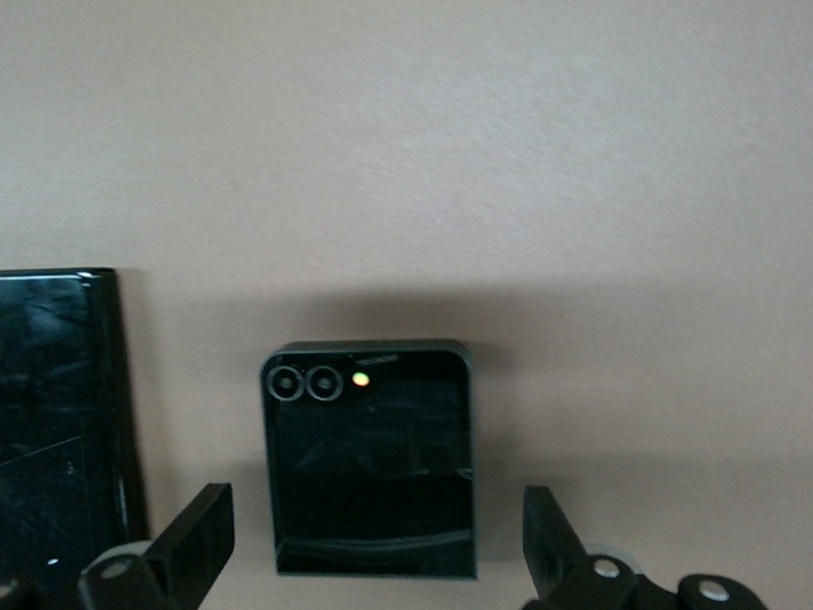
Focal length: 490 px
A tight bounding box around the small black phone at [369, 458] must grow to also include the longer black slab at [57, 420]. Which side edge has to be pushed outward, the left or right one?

left

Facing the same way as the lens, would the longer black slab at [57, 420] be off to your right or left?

left

